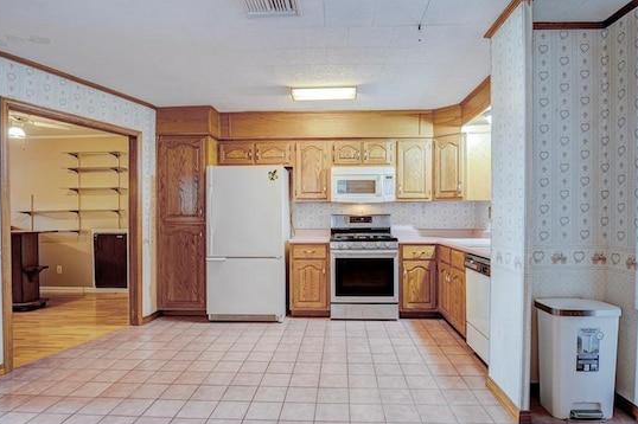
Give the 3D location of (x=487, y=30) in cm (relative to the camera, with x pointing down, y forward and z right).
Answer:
(-117, 229, 108)

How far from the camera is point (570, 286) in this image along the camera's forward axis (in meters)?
2.22

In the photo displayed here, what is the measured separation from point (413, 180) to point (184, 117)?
2.72 meters

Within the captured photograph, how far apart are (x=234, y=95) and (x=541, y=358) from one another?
3.35 meters

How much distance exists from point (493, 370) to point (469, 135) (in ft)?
8.48

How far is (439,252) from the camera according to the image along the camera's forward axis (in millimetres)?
3866

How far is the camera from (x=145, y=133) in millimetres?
3943

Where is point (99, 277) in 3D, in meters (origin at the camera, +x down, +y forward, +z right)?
(0.97, 5.35, -3.25)

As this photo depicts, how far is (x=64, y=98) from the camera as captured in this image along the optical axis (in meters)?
3.13

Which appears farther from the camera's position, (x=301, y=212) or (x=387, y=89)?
(x=301, y=212)

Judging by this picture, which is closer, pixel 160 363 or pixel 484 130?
pixel 160 363

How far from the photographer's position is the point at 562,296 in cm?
221

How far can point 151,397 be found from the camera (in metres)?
2.33

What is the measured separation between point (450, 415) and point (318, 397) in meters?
0.80

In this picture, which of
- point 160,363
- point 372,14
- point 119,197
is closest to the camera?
point 372,14

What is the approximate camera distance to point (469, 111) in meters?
3.70

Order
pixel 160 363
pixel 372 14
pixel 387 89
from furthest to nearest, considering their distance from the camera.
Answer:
1. pixel 387 89
2. pixel 160 363
3. pixel 372 14

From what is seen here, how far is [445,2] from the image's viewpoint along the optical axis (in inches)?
78.3

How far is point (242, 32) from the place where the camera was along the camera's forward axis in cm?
232

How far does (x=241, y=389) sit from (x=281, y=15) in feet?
7.80

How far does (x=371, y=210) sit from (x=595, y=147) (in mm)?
2598

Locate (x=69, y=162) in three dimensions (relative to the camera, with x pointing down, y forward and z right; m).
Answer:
(-0.74, 5.44, -3.74)

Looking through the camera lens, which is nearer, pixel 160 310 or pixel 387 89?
pixel 387 89
